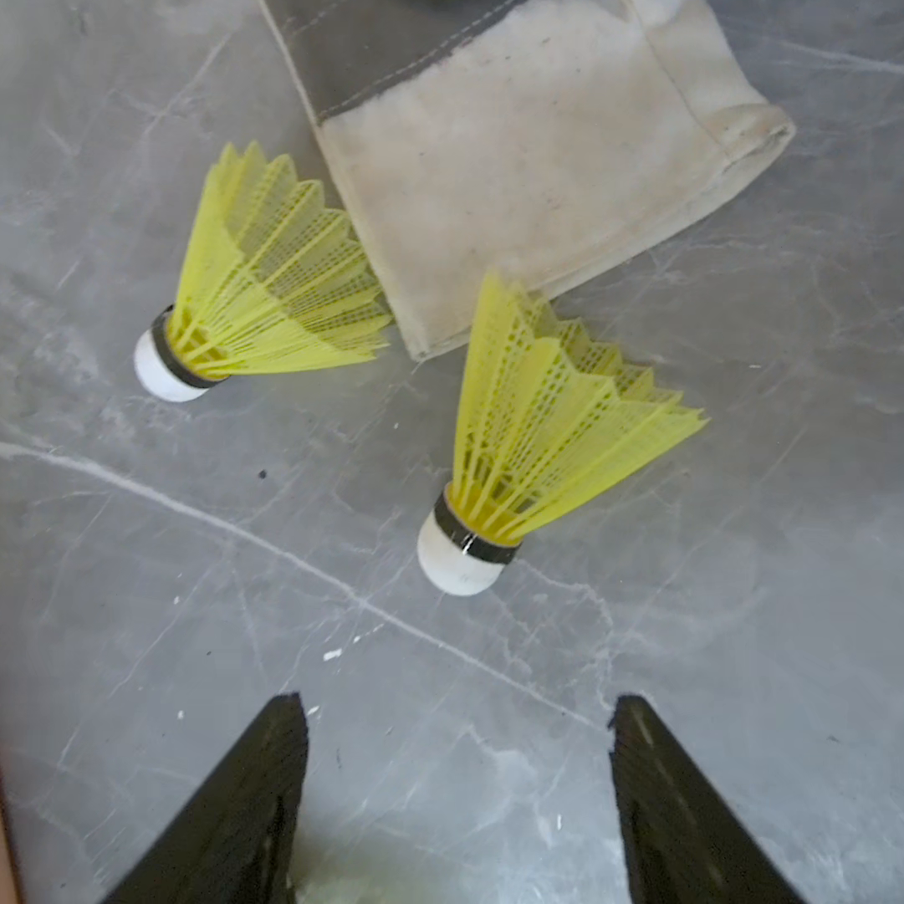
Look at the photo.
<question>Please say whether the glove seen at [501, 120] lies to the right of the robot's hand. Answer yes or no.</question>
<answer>Yes</answer>
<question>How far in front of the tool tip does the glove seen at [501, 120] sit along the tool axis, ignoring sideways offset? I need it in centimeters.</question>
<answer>14.3 centimeters in the pointing direction.</answer>
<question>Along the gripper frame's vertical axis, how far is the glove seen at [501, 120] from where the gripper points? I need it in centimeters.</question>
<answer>Go 8.4 centimeters up.</answer>
